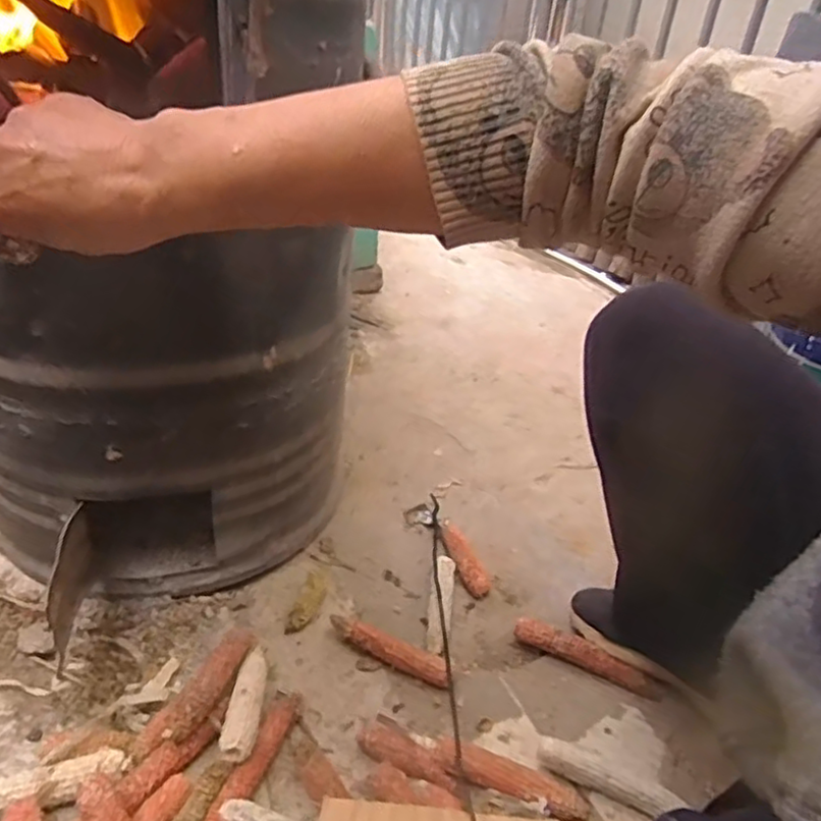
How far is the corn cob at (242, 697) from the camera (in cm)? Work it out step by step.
Edges: (260, 646), (231, 762)
Real size: about 11.4 cm
Apparent size = sqrt((260 - 231)^2 + (762 - 646)^2) = 120 px
Focal length: about 660 px
Depth = focal length * real size / apparent size = 660 * 11.4 / 120 = 62.7 cm
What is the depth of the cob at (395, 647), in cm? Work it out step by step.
Edges: (332, 624), (446, 676)
Real size: about 13.4 cm
Apparent size = sqrt((446 - 332)^2 + (676 - 624)^2) = 125 px
Depth = focal length * real size / apparent size = 660 * 13.4 / 125 = 70.8 cm
